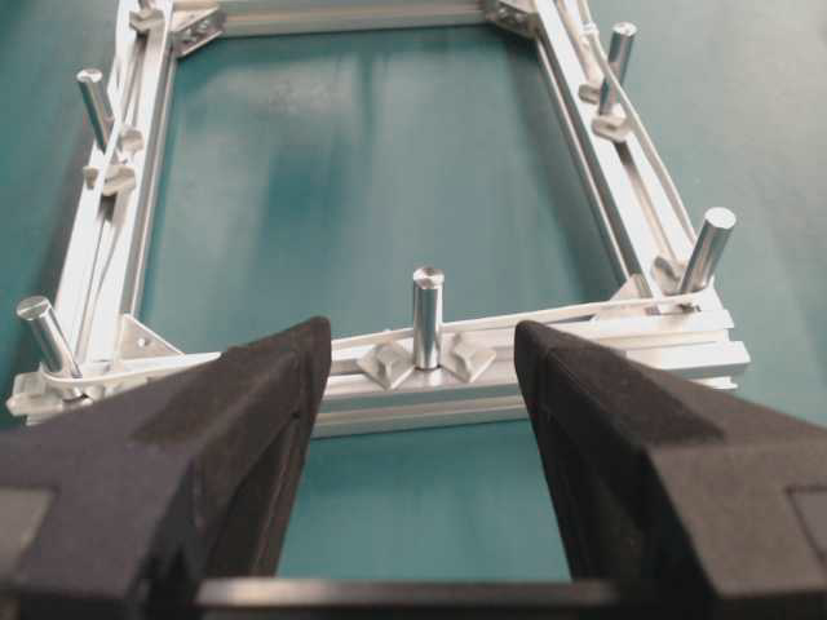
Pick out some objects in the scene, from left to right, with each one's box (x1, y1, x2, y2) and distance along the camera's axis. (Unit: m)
aluminum frame: [8, 0, 749, 437], 0.411 m
metal cylindrical peg: [17, 296, 83, 398], 0.300 m
metal cylindrical peg: [76, 68, 114, 150], 0.413 m
white elastic cord: [110, 0, 140, 118], 0.532 m
metal corner bracket: [172, 3, 226, 58], 0.565 m
metal cylindrical peg: [412, 267, 445, 371], 0.313 m
white elastic cord: [579, 0, 696, 240], 0.529 m
metal cylindrical peg: [598, 22, 637, 115], 0.428 m
metal cylindrical peg: [678, 208, 737, 294], 0.332 m

